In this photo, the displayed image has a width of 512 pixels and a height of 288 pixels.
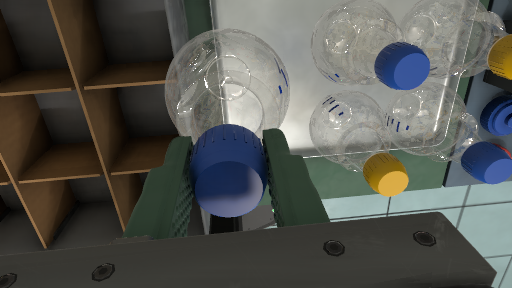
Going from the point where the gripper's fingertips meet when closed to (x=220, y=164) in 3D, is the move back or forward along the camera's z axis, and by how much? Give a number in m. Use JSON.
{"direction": "back", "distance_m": 0.039}

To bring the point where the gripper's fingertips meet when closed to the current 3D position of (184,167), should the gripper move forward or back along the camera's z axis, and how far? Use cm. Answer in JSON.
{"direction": "back", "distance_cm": 3.2}

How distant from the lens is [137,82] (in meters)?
0.310

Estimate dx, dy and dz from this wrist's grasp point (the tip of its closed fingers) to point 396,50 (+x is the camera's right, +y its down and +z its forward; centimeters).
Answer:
(12.3, -7.5, 8.1)

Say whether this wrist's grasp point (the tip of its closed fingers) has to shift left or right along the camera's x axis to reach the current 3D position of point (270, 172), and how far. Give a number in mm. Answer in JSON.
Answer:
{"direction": "right", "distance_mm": 20}

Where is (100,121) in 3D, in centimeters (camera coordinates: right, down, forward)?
(-17.2, -2.5, 34.8)

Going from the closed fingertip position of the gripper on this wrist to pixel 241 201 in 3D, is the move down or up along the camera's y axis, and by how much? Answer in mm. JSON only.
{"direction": "down", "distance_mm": 21}

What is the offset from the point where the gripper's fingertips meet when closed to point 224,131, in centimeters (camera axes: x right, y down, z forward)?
(0.0, -0.8, -2.5)

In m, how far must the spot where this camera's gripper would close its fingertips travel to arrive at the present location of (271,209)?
1.078

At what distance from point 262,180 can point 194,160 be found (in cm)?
3.0

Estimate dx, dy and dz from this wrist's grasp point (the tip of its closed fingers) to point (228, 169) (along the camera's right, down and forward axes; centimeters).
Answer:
(0.3, 0.7, -3.8)

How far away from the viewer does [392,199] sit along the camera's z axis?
1.559 m

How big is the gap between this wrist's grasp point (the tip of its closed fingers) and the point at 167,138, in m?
0.282

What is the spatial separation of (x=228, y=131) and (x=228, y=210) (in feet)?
0.113

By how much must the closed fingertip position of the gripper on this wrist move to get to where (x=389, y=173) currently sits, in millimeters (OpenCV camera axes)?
(135, 24, 121)

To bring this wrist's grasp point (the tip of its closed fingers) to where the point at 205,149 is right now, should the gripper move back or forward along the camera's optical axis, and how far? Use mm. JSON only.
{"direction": "back", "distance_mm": 33}

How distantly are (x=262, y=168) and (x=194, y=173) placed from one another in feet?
0.092

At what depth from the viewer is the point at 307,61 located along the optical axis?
40.4 centimetres

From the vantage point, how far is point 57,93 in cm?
39.8

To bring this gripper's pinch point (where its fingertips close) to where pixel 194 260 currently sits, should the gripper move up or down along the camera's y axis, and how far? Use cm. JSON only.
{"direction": "down", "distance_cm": 2.3}
